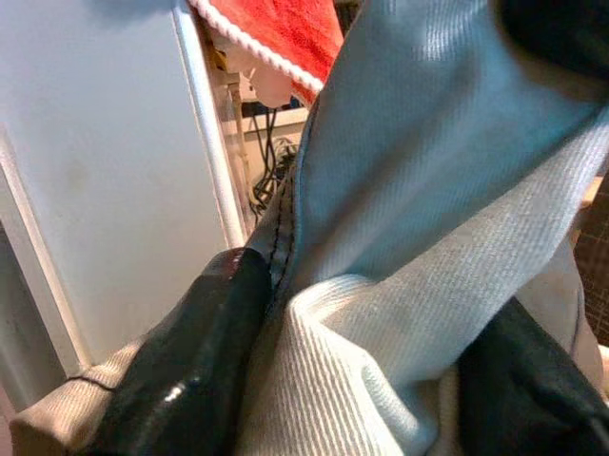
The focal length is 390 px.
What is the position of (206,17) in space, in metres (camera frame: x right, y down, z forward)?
(-0.075, -0.154, 0.278)

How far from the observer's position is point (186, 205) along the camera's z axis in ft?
0.966

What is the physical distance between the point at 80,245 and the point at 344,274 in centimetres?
27.3

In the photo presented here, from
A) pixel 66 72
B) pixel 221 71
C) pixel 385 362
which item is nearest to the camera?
pixel 385 362

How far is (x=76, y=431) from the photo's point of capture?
6.2 cm

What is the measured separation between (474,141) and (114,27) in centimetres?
27.0

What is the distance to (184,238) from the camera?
0.301 m

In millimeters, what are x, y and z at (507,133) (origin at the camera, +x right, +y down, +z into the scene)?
(35, -17, 67)

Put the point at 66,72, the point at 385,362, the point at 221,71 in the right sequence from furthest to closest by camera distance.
the point at 221,71 > the point at 66,72 > the point at 385,362

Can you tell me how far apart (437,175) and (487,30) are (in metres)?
0.025

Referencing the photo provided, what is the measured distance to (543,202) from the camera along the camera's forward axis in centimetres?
6.1

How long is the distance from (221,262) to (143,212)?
22.8 cm

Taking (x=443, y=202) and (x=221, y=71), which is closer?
(x=443, y=202)

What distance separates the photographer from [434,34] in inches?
2.59

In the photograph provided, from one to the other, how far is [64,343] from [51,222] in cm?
9.3

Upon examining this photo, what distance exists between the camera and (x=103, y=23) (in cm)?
25.1

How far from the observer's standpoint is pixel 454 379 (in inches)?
2.60

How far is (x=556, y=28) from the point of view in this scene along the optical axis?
0.062 metres

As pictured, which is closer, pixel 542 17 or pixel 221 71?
pixel 542 17

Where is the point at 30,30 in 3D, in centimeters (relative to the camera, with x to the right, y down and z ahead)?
(-17.6, -12.6, 24.3)

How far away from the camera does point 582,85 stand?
0.209 feet

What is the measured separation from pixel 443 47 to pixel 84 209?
28.4cm

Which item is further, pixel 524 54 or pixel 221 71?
pixel 221 71
